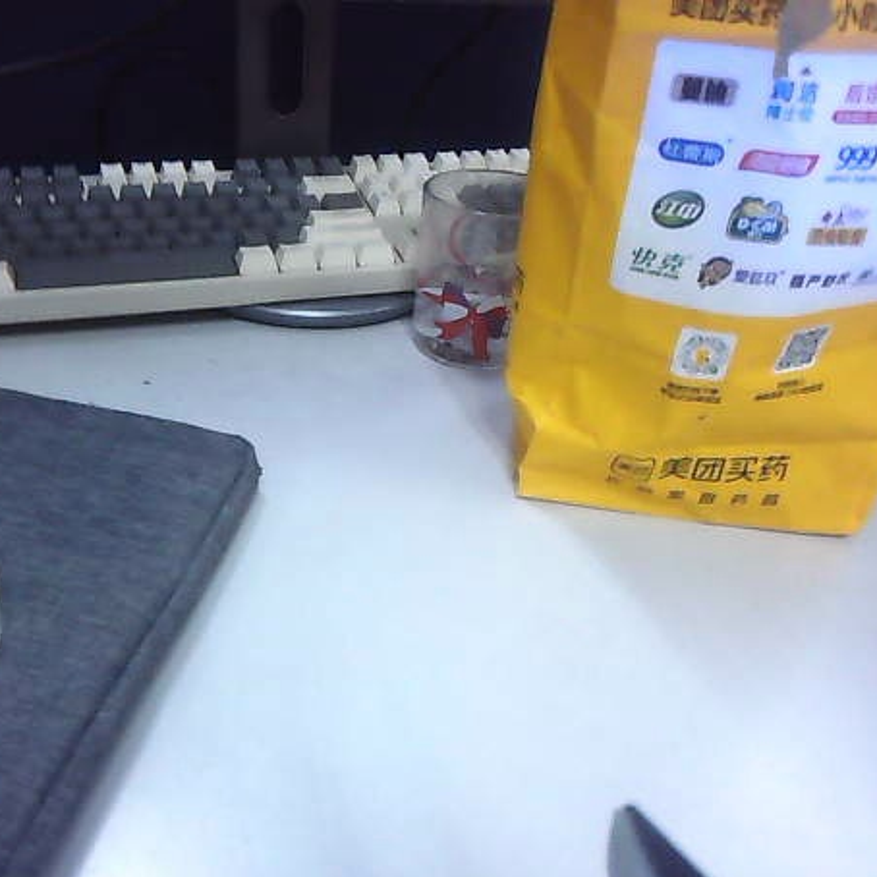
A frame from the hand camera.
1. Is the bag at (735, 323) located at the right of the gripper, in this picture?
Yes.
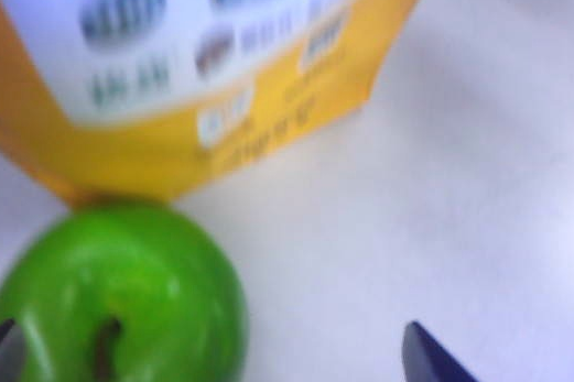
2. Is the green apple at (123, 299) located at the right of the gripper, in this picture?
No.
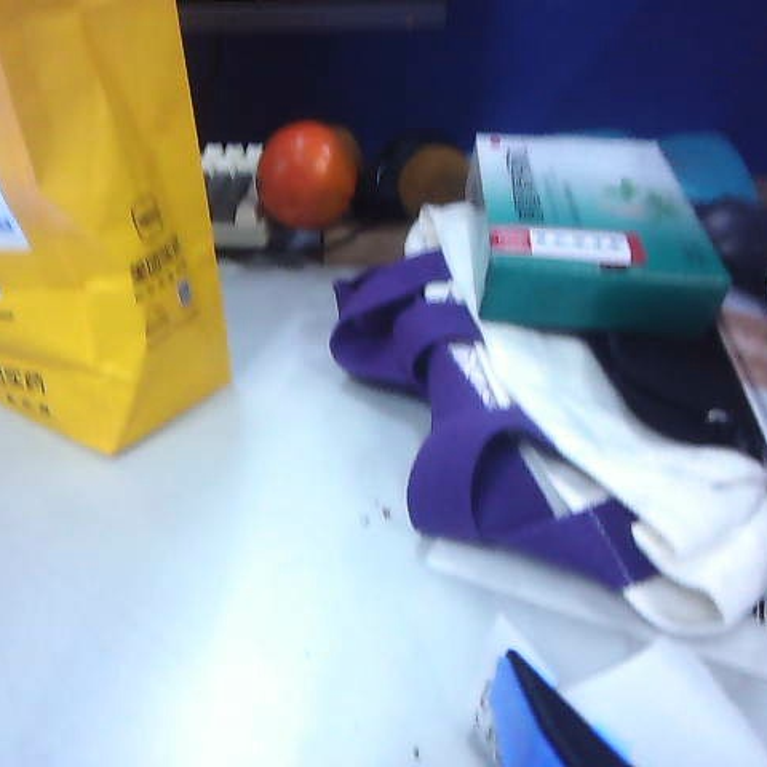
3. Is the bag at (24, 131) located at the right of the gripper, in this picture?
No.
